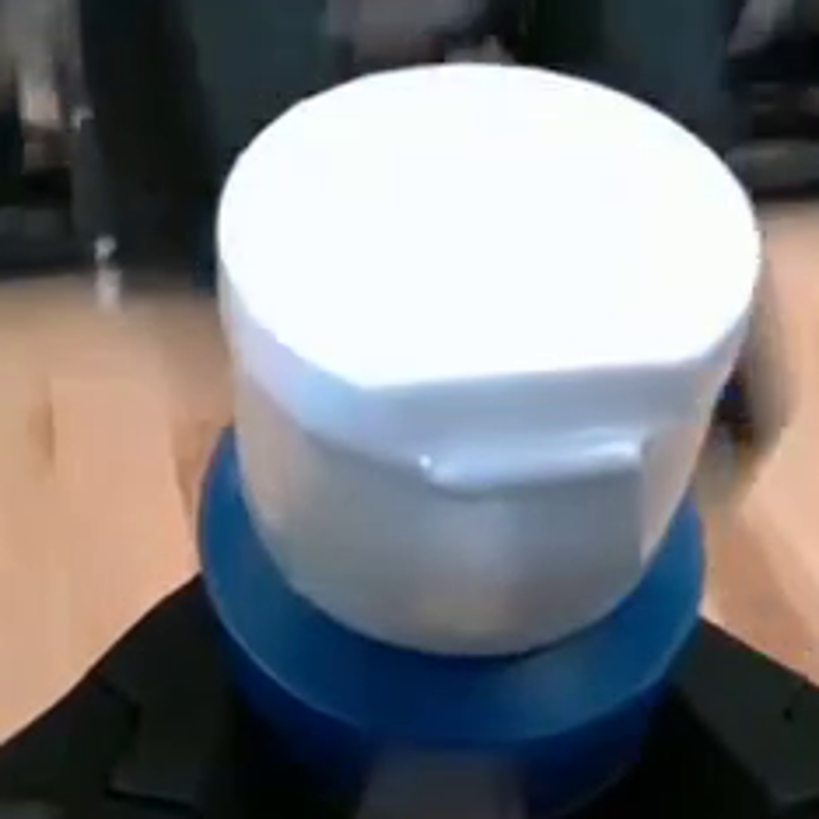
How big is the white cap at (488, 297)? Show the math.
Actual size ~ 3.6 cm
Opposite edges: (488, 64), (488, 652)
Size in pixels = 652 - 64 = 588 px
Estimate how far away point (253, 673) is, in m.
0.07
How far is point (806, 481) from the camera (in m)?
0.45
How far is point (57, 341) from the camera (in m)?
0.48
